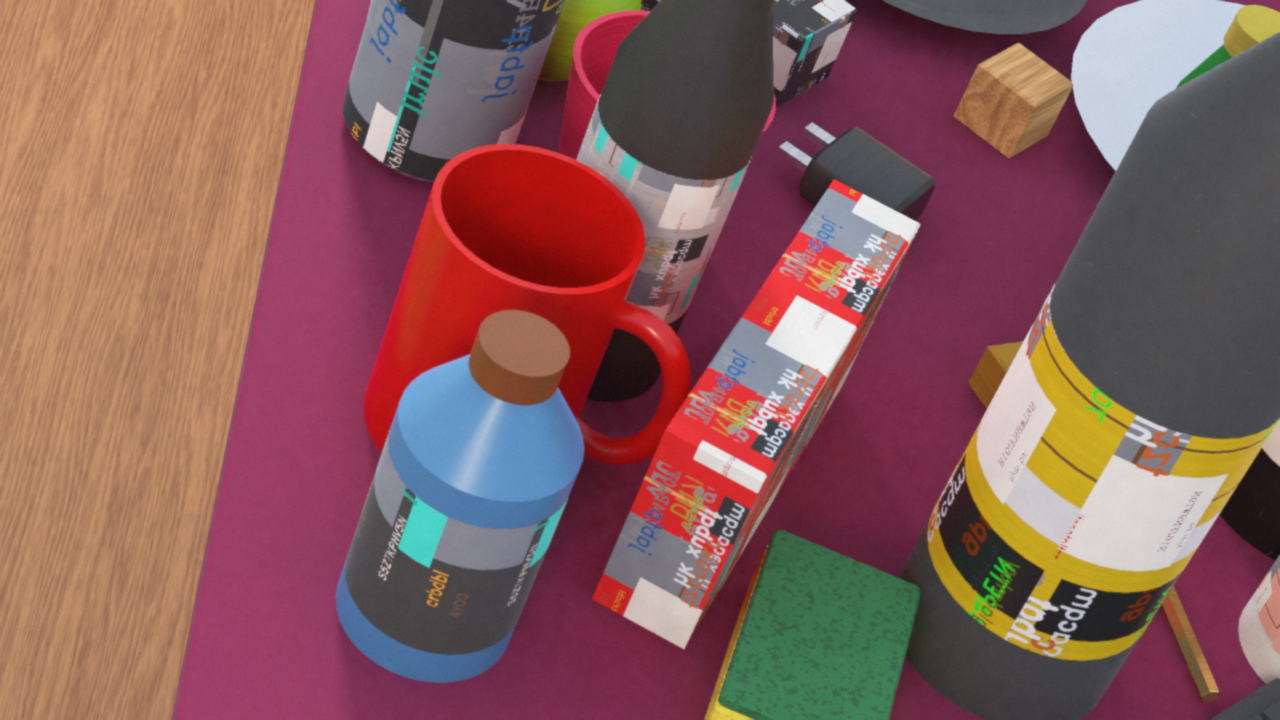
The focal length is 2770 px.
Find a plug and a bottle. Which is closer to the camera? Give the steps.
Plug: pixel (860, 170), depth: about 118.6 cm
Bottle: pixel (463, 505), depth: about 88.6 cm
Depths: 88.6 < 118.6
Answer: bottle
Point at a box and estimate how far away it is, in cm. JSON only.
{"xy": [753, 414], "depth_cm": 95.3}
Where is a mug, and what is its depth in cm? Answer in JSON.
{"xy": [536, 242], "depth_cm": 102.4}
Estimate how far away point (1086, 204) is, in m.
1.263
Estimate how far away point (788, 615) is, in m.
0.975
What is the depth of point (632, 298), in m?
1.034
